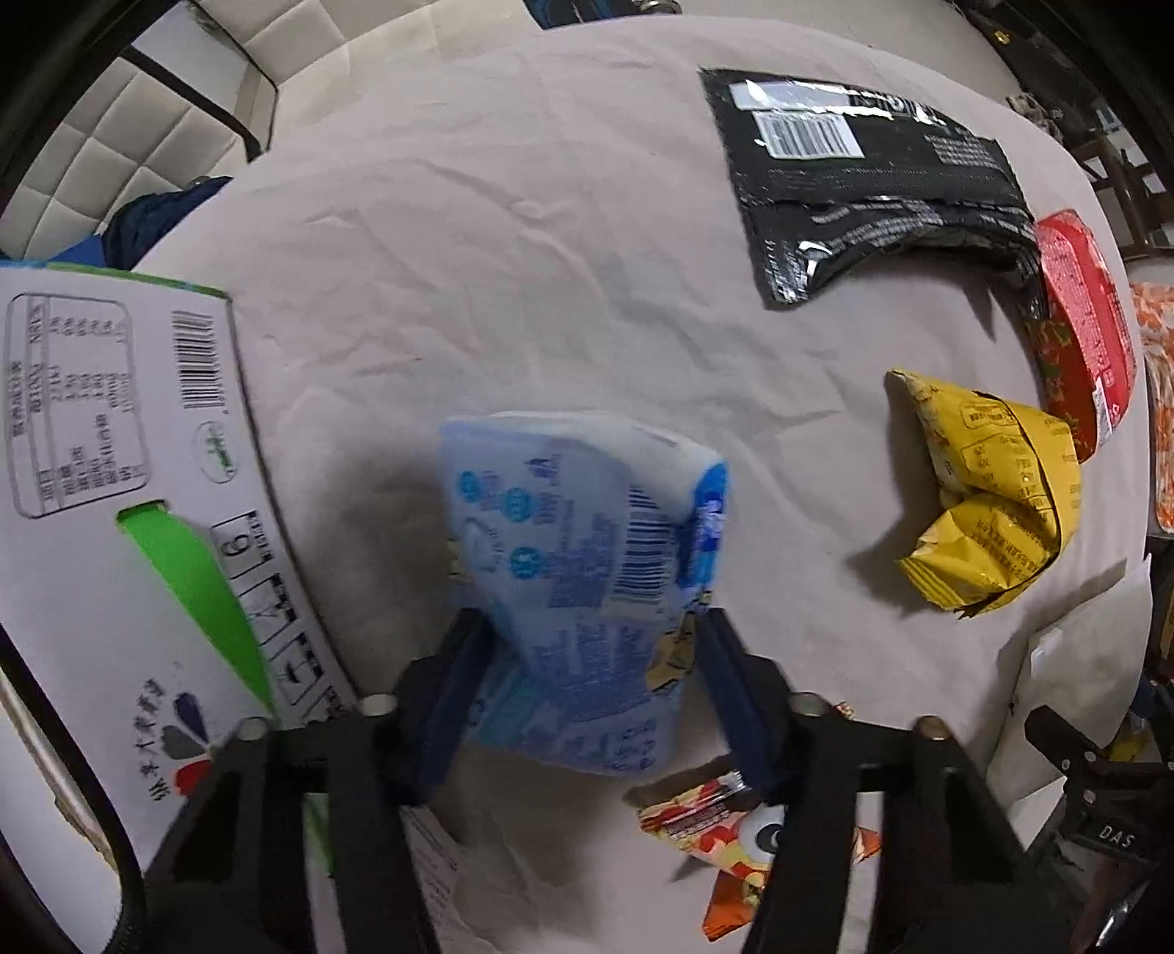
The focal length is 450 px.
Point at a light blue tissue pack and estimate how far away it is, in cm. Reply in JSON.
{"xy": [580, 558], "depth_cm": 9.3}
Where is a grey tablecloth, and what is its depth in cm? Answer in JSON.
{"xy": [477, 257], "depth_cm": 10.8}
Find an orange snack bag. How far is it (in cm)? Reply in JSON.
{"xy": [741, 829], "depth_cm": 12.0}
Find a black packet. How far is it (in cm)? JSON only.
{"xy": [873, 183], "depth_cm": 9.4}
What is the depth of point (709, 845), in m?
0.122
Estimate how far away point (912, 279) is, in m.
0.103
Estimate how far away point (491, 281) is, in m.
0.110
